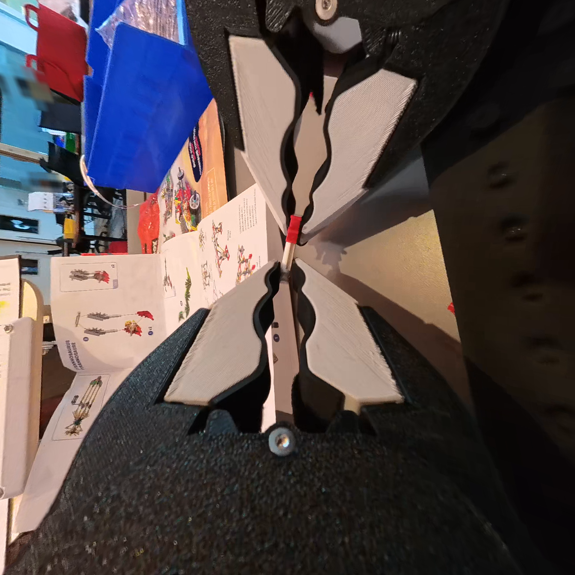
From where this photo was taken, how far away is the white rod located at [287, 255]? A rough figure will do. -> The camera is separated from the white rod located at [287, 255] by 14 centimeters.
How much distance separates the camera from the surface at [27, 338]? A rough figure will do. -> The surface at [27, 338] appears at a camera distance of 32 centimeters.
Has the surface at [270, 95] got more than 20 centimeters of space between it and the camera? -> Nope.
How far is the surface at [268, 173] from me, looking through this camera? A rough figure will do. -> The surface at [268, 173] has a depth from the camera of 12 centimeters.
